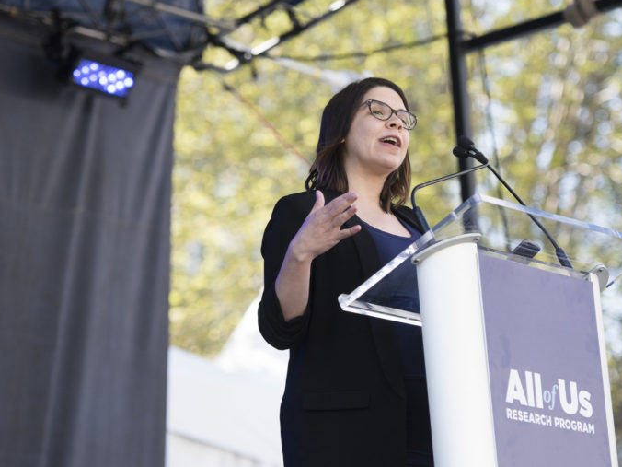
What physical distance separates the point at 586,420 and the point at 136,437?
7391 mm

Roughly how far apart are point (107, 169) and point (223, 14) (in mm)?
15165

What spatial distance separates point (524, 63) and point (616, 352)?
11.9 ft

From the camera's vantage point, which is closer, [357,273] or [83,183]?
[357,273]

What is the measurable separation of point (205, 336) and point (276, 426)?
17.1 metres

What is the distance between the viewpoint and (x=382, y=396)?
3.56 metres

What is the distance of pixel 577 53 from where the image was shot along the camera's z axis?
26.0m

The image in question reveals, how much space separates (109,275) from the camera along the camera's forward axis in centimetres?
1071

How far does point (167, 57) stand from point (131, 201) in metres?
0.89

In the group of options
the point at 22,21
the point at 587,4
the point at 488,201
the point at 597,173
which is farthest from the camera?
the point at 597,173

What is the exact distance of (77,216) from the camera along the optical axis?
10.5 m

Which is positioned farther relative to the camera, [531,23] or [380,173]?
[531,23]

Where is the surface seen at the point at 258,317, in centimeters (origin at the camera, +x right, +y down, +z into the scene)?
(-9, 14, 372)

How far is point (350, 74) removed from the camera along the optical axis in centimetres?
1467

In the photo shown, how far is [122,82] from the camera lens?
1082cm

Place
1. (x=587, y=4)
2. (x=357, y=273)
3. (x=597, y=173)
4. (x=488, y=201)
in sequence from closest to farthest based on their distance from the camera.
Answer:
1. (x=488, y=201)
2. (x=357, y=273)
3. (x=587, y=4)
4. (x=597, y=173)

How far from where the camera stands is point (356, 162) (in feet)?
13.7

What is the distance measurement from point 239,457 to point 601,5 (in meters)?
3.26

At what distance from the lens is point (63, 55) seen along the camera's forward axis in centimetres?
1055

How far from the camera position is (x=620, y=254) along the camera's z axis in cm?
351

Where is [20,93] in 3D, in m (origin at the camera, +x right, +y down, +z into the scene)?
(-1.38, -0.66, 10.47)

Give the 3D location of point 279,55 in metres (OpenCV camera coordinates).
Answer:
(-0.17, -0.96, 11.91)
